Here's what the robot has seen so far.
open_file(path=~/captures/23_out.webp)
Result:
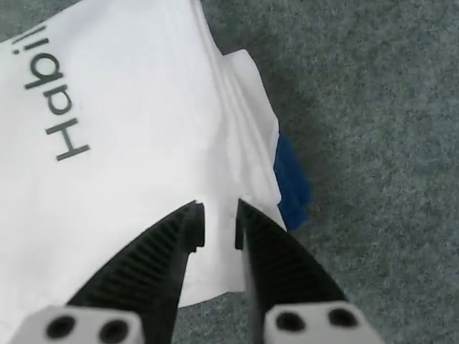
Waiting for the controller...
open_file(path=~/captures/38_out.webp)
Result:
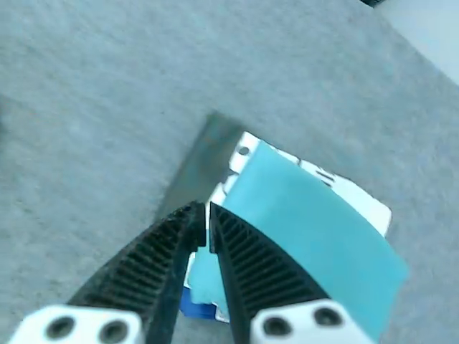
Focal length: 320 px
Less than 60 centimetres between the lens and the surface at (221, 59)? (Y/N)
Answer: Y
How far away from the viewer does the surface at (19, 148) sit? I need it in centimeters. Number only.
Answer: 26.3
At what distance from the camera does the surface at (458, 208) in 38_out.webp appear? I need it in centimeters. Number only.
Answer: 40.4
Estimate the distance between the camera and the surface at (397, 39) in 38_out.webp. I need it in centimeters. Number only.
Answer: 38.5
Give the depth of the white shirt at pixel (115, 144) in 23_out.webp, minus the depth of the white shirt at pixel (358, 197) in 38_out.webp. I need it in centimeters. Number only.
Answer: -12.6
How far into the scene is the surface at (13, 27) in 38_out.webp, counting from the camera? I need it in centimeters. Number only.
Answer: 26.5
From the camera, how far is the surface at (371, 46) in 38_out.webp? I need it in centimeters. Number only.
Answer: 37.3
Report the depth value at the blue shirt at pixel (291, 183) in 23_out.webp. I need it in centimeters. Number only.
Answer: 19.8
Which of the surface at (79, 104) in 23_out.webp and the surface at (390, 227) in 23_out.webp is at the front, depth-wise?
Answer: surface at (79, 104) in 23_out.webp
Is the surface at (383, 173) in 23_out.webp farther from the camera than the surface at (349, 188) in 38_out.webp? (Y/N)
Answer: N
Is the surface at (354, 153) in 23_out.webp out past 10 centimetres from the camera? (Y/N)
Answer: Y
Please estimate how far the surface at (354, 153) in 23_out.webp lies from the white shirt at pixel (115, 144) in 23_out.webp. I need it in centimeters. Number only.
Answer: 14.8
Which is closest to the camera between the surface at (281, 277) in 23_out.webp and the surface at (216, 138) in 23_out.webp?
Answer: surface at (281, 277) in 23_out.webp
